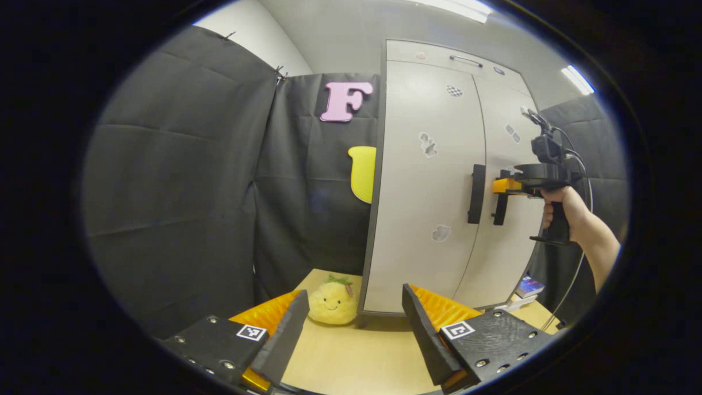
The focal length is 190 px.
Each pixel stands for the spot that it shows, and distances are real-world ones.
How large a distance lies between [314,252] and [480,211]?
0.733 m

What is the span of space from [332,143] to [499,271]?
2.805 feet

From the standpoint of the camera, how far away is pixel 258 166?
2.738 ft

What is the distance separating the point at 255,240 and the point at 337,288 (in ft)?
1.813

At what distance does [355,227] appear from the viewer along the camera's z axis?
798mm

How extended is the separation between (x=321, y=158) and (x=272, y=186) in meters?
0.283

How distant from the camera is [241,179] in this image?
758 mm

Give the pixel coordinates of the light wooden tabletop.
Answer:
[354,357]

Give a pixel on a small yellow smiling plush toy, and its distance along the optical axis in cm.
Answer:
[332,302], 50.4 cm

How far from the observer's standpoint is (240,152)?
73.6cm

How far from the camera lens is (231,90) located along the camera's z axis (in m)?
0.613

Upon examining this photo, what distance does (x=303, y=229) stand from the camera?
0.838m

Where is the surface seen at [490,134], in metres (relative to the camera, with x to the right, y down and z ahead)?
(0.332, -0.171, 0.321)

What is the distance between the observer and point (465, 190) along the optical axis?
342 millimetres

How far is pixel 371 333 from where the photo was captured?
43.6 cm

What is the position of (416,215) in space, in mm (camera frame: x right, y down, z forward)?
(138, 43, 369)

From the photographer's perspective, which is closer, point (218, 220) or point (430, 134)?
point (430, 134)

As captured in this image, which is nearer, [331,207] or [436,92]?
[436,92]
